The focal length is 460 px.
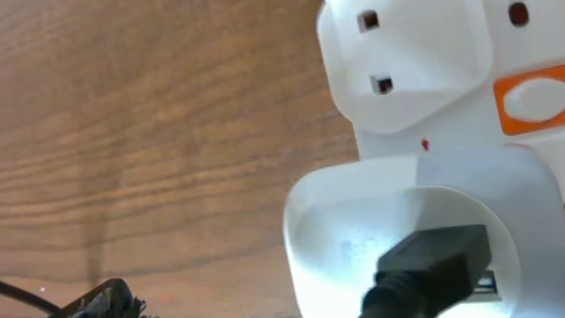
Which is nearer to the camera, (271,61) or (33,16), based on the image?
(271,61)

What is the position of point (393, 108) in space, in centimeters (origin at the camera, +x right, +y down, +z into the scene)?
(3.2, -1.4, 12.7)

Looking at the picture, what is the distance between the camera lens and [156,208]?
0.214 m

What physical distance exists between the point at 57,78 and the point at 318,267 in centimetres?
18.4

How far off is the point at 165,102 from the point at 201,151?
0.090 ft

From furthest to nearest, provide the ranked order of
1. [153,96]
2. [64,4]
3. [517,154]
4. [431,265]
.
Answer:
1. [64,4]
2. [153,96]
3. [517,154]
4. [431,265]

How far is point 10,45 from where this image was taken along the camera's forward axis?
25.1 centimetres

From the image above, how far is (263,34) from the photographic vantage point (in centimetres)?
17.7

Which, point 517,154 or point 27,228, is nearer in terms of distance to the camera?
point 517,154

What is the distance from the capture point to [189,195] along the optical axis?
0.203m

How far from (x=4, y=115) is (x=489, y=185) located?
254 millimetres

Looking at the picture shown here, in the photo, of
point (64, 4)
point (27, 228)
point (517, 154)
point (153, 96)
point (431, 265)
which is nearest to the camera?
point (431, 265)

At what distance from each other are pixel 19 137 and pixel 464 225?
240mm

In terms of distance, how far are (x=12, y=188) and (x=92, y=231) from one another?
6.2 centimetres

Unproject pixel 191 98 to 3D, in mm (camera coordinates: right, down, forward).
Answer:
(-37, -26, 197)

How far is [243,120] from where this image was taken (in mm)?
186

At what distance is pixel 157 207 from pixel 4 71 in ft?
0.390

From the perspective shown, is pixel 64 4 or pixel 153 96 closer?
pixel 153 96

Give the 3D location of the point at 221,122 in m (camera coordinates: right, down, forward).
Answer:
(-0.024, -0.015, 0.191)

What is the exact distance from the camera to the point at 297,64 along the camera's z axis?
0.171 meters

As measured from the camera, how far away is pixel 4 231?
0.885 feet

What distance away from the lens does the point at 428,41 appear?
11.9 centimetres

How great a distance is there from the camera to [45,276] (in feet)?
0.843
